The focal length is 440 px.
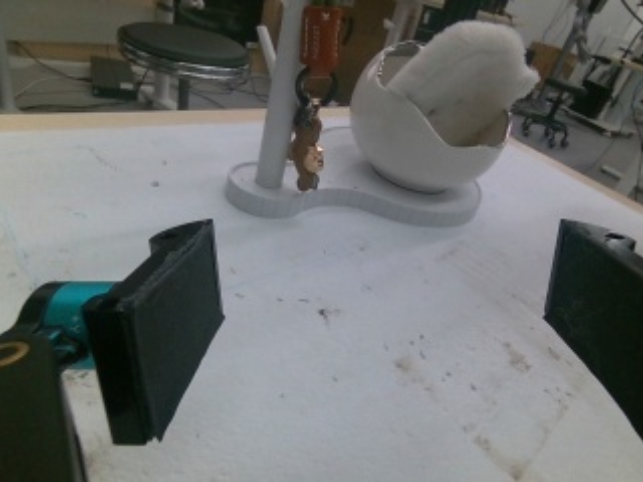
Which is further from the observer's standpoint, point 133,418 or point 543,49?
point 543,49

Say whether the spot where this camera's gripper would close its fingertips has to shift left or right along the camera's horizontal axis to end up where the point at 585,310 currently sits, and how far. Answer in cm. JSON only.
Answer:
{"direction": "right", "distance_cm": 3.8}

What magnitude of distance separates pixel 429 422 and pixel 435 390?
0.021 meters

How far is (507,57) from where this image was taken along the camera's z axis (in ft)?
0.997

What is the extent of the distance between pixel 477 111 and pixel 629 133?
14.338 feet

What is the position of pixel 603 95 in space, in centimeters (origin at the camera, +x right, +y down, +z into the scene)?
(250.4, -129.2, 370.2)

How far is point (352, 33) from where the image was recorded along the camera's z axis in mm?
2568

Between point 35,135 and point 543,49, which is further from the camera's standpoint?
point 543,49

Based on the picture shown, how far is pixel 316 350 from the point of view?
0.221 meters

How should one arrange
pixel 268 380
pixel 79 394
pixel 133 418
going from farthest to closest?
1. pixel 268 380
2. pixel 79 394
3. pixel 133 418

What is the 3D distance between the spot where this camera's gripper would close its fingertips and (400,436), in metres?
0.113

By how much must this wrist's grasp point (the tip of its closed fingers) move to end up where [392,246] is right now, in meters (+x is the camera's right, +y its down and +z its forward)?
(0.037, -0.004, 0.207)

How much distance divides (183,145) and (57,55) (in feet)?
7.603

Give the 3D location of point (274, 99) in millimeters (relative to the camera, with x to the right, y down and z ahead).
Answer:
(-31, -94, 290)

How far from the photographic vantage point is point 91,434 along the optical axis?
0.164m

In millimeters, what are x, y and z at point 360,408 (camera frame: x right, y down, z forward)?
(18, 77, 199)

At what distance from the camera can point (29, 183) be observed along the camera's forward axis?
0.914 feet

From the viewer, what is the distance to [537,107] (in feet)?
11.815

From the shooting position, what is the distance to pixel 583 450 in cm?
20.6

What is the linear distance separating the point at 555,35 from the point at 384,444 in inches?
165.67

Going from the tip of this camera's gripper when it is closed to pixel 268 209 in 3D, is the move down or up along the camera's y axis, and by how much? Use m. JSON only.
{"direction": "up", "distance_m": 0.029}

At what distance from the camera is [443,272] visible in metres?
0.308

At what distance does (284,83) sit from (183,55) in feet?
2.788

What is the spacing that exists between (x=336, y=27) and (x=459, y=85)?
0.114 metres

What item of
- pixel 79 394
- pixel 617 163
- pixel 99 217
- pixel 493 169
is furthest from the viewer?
pixel 617 163

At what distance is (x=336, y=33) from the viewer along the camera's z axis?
10.13 inches

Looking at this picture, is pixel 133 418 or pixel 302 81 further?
pixel 302 81
